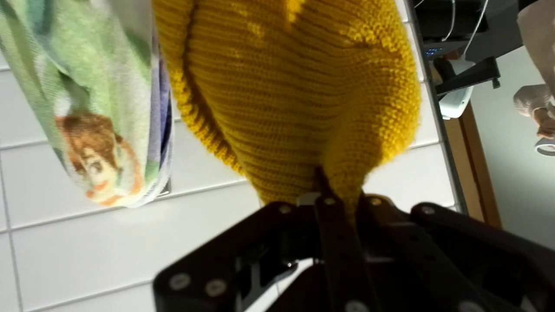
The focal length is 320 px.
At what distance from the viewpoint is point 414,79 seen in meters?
0.139

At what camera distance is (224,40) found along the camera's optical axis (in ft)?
0.497

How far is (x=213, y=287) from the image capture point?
0.086 m

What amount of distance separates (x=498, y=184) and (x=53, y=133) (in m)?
2.375

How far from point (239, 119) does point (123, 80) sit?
0.107m

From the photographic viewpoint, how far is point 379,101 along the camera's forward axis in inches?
5.39

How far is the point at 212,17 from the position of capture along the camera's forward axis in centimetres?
15.2

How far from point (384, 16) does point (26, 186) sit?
319 mm

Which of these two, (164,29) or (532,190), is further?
(532,190)

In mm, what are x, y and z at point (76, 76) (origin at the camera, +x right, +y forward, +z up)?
(-122, 193, 48)

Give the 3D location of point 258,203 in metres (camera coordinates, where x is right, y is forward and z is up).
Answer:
(-0.019, 0.319, -0.048)

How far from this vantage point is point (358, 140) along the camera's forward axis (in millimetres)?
136

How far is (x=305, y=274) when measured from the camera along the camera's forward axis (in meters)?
0.092

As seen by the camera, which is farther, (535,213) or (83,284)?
(535,213)

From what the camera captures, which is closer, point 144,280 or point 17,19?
point 17,19

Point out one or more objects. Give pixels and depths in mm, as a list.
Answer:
- hat (282,99): 150 mm

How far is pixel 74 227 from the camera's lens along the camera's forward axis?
0.286 meters

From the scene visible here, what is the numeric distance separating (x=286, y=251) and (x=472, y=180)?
223.0cm
